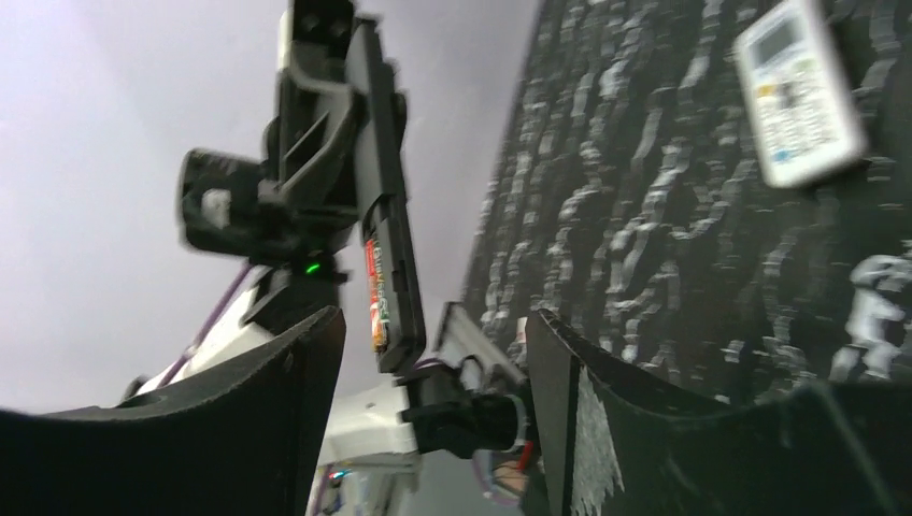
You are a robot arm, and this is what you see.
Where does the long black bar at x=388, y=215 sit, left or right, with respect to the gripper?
Left.
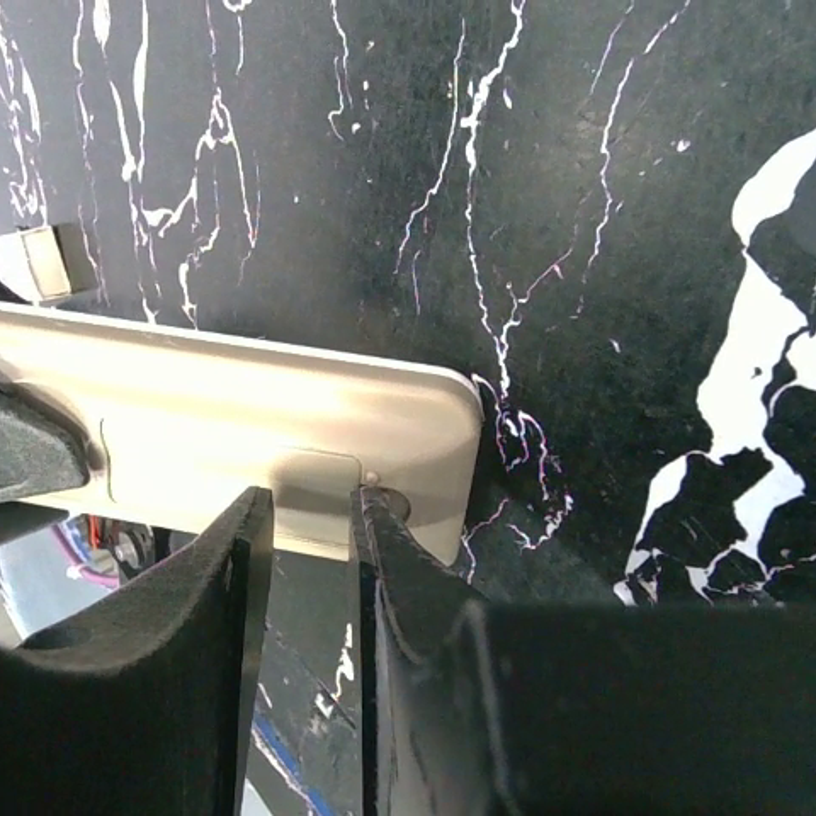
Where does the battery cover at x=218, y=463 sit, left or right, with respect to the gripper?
Left.
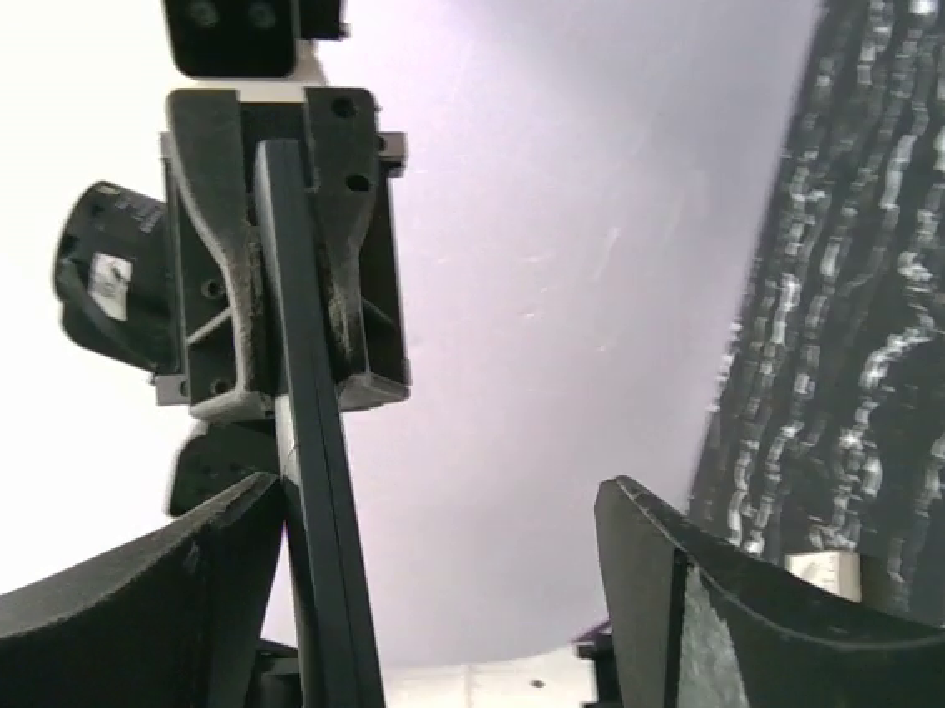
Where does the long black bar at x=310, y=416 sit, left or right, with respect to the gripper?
Left.
